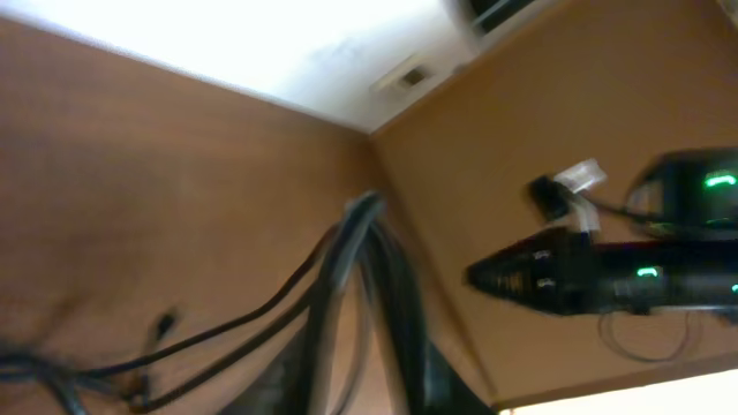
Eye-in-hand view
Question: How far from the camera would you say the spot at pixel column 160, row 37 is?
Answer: The spot at pixel column 160, row 37 sits about 0.499 m away.

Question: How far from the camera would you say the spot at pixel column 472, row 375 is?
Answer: The spot at pixel column 472, row 375 sits about 0.902 m away.

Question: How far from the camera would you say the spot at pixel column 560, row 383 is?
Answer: The spot at pixel column 560, row 383 sits about 0.910 m away.

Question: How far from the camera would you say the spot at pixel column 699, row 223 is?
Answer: The spot at pixel column 699, row 223 sits about 0.273 m away.

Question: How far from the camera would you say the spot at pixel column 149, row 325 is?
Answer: The spot at pixel column 149, row 325 sits about 0.359 m away.

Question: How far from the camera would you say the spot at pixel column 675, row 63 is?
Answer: The spot at pixel column 675, row 63 sits about 0.760 m away.

